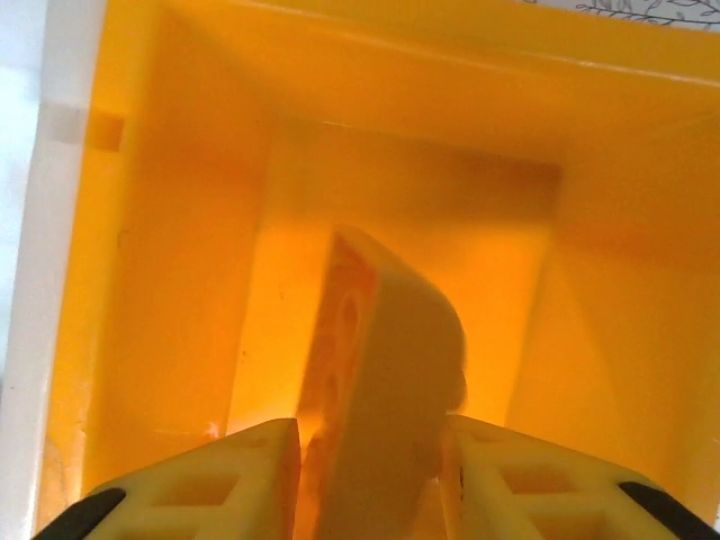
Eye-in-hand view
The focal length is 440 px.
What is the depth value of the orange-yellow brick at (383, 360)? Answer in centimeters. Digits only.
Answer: 6.3
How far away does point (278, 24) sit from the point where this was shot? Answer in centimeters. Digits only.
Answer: 8.2
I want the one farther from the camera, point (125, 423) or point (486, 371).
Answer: point (486, 371)
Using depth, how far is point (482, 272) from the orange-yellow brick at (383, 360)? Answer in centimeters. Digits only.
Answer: 9.7
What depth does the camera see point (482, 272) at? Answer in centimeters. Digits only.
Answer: 15.1
